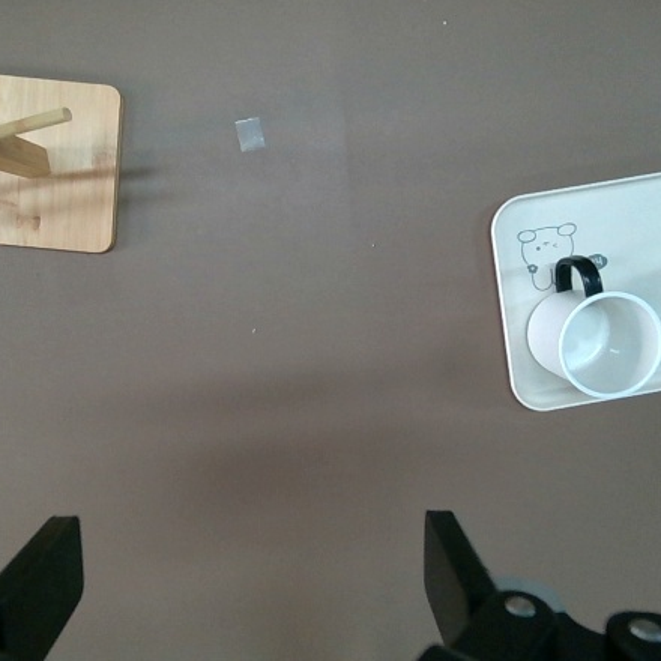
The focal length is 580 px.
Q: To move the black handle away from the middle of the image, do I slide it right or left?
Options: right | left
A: right
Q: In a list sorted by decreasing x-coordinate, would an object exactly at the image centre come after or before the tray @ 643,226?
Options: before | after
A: after
